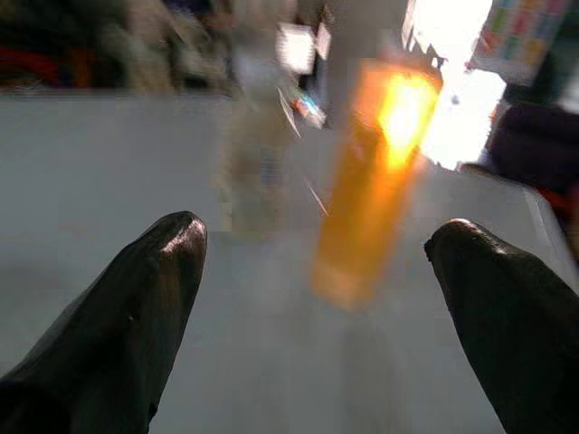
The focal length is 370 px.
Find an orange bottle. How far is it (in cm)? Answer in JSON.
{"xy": [366, 180], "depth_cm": 22.7}
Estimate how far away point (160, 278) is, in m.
0.07
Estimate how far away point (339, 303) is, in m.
0.24
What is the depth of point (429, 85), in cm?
20.1
